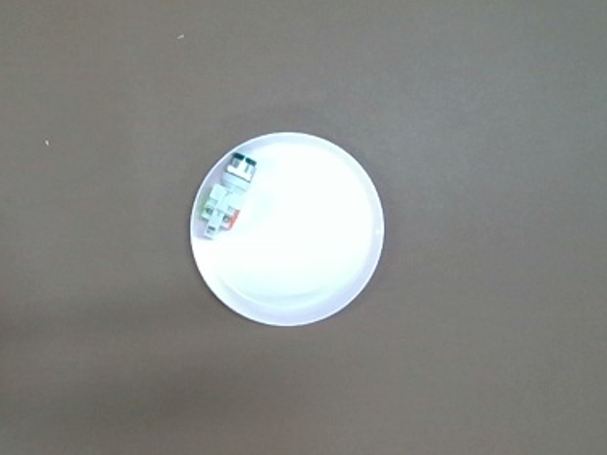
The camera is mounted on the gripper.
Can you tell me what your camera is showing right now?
I see a round white dish on a plain brownish-grey surface, with a small pale object with green and red parts near its rim.

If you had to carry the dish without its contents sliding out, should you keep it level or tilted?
Level

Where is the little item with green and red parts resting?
In the white dish

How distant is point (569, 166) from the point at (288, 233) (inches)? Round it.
11in

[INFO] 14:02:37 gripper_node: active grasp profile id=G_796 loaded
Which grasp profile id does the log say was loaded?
The loaded grasp profile id is G_796.

